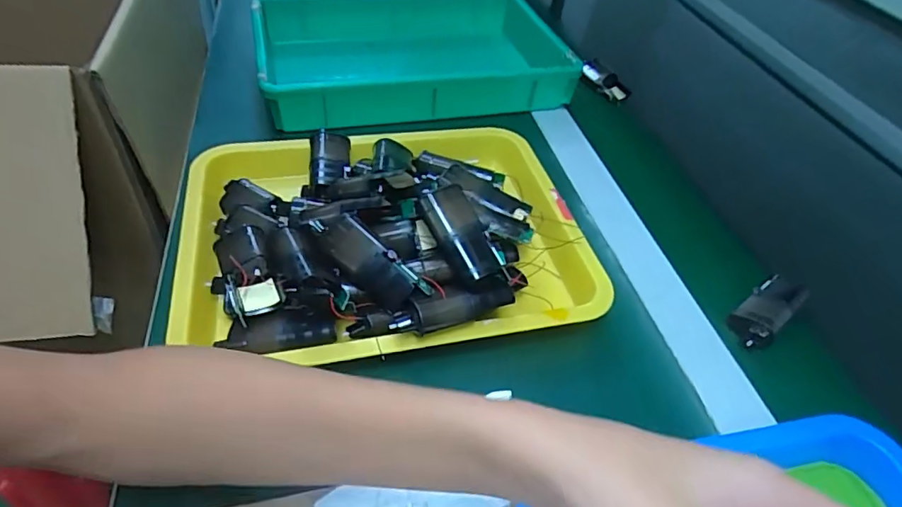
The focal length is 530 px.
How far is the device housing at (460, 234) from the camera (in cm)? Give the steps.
Endpoints: (435, 188), (481, 280)
Actual span: about 7.8 cm
Apparent span = sqrt((481 - 435)^2 + (280 - 188)^2) = 103 px
Depth = focal length * actual span / apparent span = 530 * 7.8 / 103 = 40.1 cm
